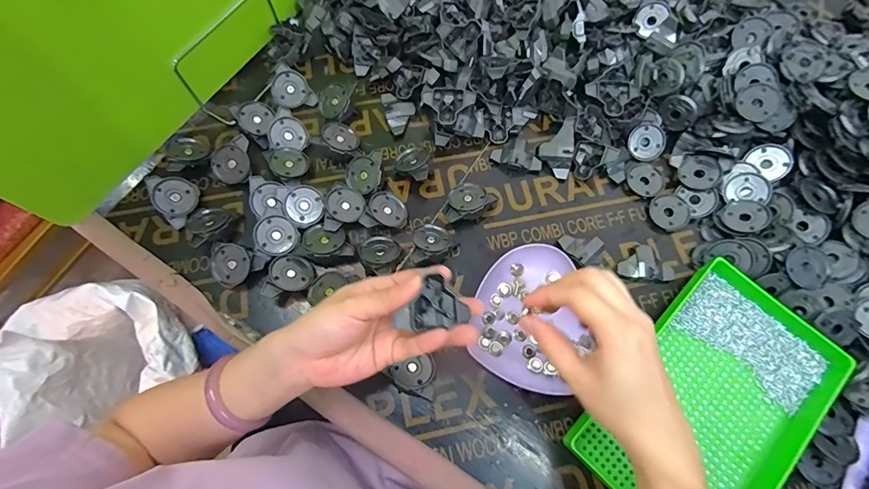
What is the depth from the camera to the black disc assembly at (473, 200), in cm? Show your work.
Edge pixels: (446, 201), (496, 201)
Real span across the line of sight: about 5.8 cm
Span in pixels = 496 - 446 = 50 px
Focal length: about 420 px
Distance from the camera = focal length * real span / span in pixels = 420 * 5.8 / 50 = 48.7 cm
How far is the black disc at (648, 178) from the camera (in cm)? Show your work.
Edge pixels: (626, 180), (666, 180)
Real span across the line of sight: about 4.8 cm
Span in pixels = 666 - 626 = 40 px
Distance from the camera = focal length * real span / span in pixels = 420 * 4.8 / 40 = 50.4 cm
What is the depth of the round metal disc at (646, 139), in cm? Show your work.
Edge pixels: (627, 142), (666, 142)
Real span across the line of sight: about 4.8 cm
Span in pixels = 666 - 627 = 39 px
Distance from the camera = focal length * real span / span in pixels = 420 * 4.8 / 39 = 51.7 cm
